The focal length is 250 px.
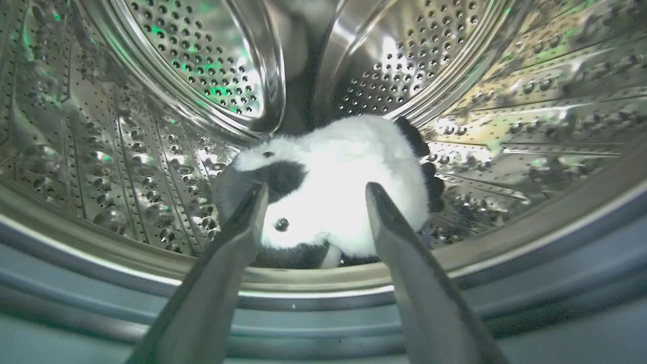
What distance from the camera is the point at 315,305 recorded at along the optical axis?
146 mm

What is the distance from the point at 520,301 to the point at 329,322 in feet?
0.305

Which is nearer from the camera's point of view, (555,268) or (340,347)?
(555,268)

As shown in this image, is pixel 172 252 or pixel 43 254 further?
pixel 172 252

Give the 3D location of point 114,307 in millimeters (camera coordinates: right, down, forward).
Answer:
(-103, 66, 120)

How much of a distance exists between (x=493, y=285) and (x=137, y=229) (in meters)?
0.205

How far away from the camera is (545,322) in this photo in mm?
96

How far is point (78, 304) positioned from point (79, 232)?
0.126 feet

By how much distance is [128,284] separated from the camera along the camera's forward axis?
0.130 meters

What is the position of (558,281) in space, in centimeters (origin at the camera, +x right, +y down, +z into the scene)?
(10.0, 4.4, 9.8)

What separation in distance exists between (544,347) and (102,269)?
0.678 ft

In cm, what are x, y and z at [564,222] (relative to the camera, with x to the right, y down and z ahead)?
(11.0, 2.1, 10.6)

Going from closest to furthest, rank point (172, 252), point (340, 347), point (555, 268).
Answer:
point (555, 268) < point (340, 347) < point (172, 252)

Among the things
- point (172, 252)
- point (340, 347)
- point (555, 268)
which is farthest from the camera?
point (172, 252)

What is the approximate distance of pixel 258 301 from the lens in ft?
0.478

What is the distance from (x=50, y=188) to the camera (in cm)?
13.0

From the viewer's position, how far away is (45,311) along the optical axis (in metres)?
0.103

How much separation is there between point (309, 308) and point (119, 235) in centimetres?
12.2

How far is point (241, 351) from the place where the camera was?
12.8cm

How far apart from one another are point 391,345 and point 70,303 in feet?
0.512

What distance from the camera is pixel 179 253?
0.160 meters

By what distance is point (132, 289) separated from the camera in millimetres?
130

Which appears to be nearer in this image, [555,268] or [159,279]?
[555,268]
